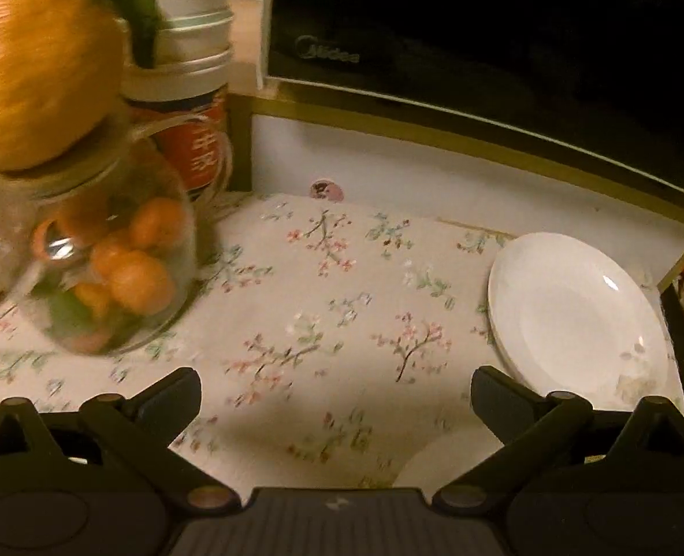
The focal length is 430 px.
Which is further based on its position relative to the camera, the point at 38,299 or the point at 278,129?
the point at 278,129

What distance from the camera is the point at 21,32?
99 millimetres

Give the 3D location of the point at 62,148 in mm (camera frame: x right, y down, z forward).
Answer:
(-115, -53, 144)

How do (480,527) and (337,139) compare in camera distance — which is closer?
(480,527)

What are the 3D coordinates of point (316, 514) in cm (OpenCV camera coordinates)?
(-0.4, 3.4, 5.5)

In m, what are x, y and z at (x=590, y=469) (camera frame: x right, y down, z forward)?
(0.043, 0.033, 0.060)

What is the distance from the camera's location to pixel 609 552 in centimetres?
4.1

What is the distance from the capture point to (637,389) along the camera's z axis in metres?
0.260

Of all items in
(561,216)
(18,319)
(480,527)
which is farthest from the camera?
(561,216)

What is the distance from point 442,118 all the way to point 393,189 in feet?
0.227

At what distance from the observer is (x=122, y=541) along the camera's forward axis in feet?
0.148

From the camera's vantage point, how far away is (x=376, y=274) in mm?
294

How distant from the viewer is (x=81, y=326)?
0.661ft

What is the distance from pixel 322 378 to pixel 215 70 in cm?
19.3

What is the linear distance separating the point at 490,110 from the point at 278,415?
212 mm

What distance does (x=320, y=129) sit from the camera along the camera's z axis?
0.307 metres

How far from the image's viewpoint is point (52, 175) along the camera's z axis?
14.9 cm

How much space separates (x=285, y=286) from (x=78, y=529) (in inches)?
9.08

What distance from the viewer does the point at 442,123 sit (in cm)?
29.9

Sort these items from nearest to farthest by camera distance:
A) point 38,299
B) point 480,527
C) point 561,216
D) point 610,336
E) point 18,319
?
1. point 480,527
2. point 38,299
3. point 18,319
4. point 610,336
5. point 561,216

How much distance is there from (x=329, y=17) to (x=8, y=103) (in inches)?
6.48

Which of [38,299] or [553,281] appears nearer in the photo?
[38,299]

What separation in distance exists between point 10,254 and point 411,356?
0.240 meters
